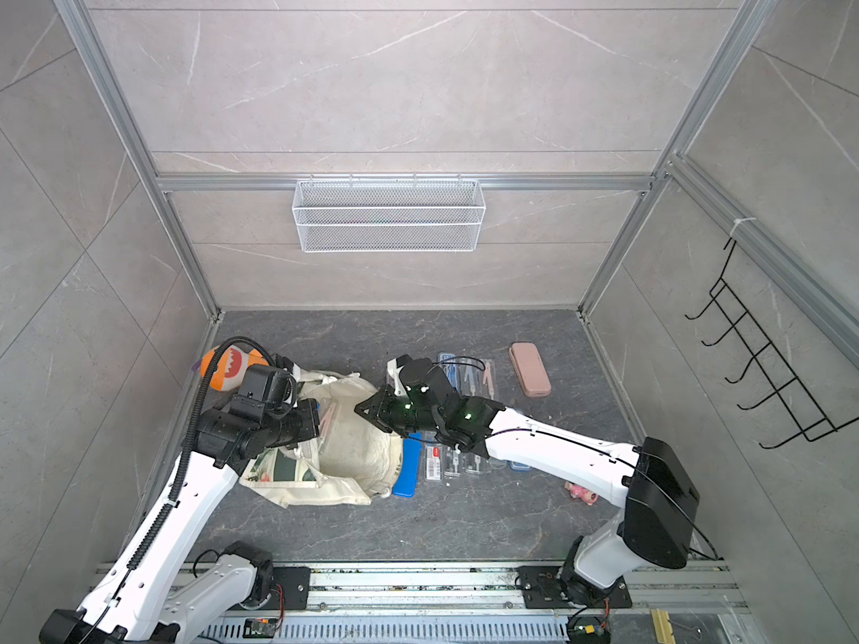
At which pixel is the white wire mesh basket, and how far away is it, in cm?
(415, 210), 92.5 cm
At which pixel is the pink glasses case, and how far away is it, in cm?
(534, 379), 104.4 cm
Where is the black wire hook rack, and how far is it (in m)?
(722, 296), 0.788 m
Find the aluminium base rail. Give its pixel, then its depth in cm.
(656, 588), 76.4 cm
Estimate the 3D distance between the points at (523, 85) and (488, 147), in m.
0.13
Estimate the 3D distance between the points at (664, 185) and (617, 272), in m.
0.26
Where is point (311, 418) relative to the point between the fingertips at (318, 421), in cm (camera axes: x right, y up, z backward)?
0.6, 2.5, 10.7
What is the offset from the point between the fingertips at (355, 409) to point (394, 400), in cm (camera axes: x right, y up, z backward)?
7.4, 3.0, 7.6
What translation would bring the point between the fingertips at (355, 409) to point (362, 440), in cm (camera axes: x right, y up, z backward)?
0.7, -9.1, -12.4
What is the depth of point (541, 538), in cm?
81.6
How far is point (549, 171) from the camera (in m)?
0.93
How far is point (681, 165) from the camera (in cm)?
85.4
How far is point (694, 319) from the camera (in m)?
0.84
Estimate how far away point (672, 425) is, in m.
0.93
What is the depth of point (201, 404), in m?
0.50
